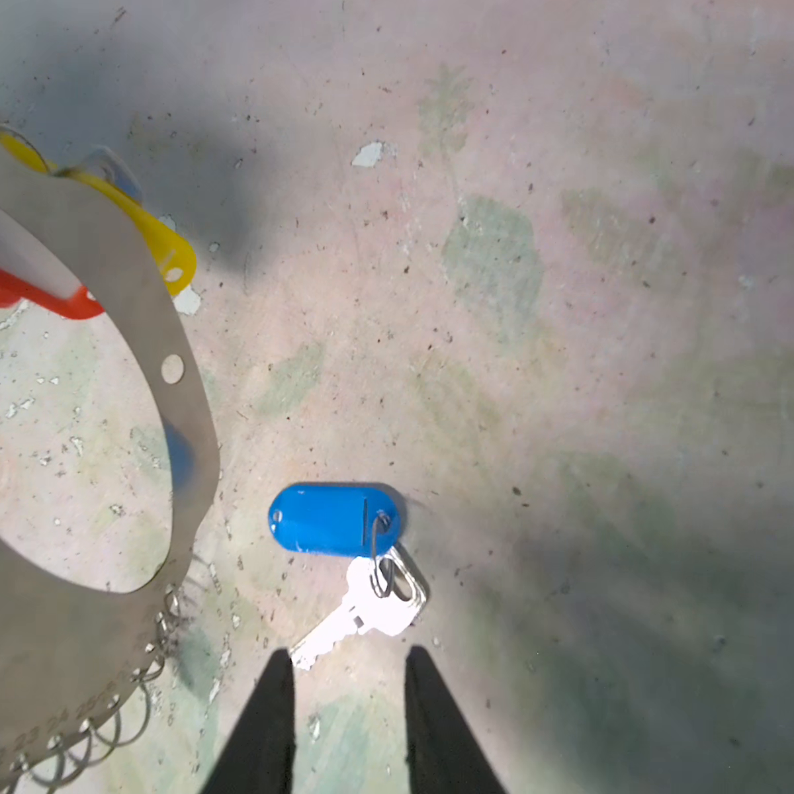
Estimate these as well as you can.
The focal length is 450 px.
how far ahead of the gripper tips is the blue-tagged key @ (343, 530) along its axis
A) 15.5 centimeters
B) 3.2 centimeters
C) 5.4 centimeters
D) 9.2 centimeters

C

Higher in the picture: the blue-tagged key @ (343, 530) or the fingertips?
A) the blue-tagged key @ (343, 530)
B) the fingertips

A

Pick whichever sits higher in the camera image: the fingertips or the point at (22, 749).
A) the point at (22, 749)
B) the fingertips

B

